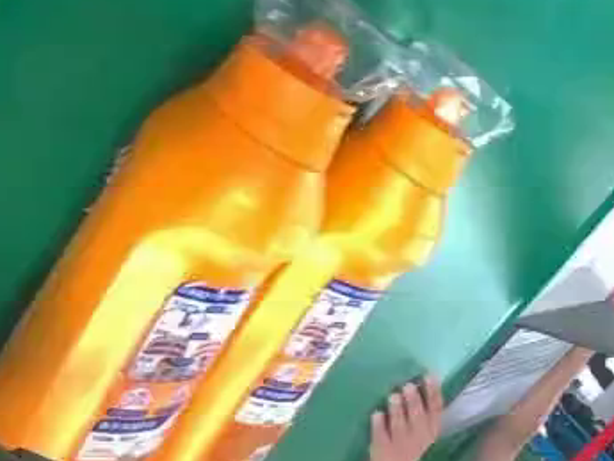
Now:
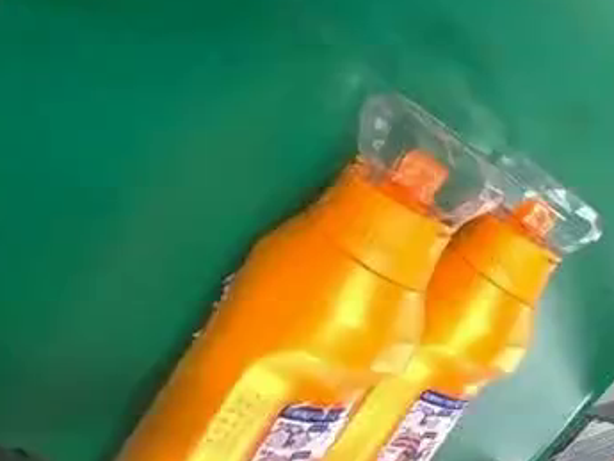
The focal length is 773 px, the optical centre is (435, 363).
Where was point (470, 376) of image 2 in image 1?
[380, 267]
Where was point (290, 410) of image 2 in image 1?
[185, 288]
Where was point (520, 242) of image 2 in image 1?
[431, 131]
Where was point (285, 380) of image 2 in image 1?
[178, 257]
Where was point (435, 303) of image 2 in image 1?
[340, 188]
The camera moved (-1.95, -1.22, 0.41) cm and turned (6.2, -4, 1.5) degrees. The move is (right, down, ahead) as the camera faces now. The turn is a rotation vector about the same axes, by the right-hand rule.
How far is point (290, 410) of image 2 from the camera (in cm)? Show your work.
In image 1: (185, 288)
Lens distortion: small
Without the rotation = (185, 288) rotated by (-6.2, 4, -1.5) degrees = (244, 378)
Parallax in x = 244 - 290 = -46 px
Pixels from centre = 244 - 435 = -191 px
Depth = (focal length * move right - pixels from centre * move ahead) / parallax = (773 * (-1.95) - (-191) * 0.41) / (-46) = (-1507.35 - (-78.31)) / (-46) = -1429.04 / (-46) = 31.1 cm
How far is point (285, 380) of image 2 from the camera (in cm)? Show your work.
In image 1: (178, 257)
Lens distortion: small
Without the rotation = (178, 257) rotated by (-6.2, 4, -1.5) degrees = (237, 348)
Parallax in x = 237 - 285 = -48 px
Pixels from centre = 237 - 435 = -198 px
Depth = (focal length * move right - pixels from centre * move ahead) / parallax = (773 * (-1.95) - (-198) * 0.41) / (-48) = (-1507.35 - (-81.18)) / (-48) = -1426.17 / (-48) = 29.7 cm
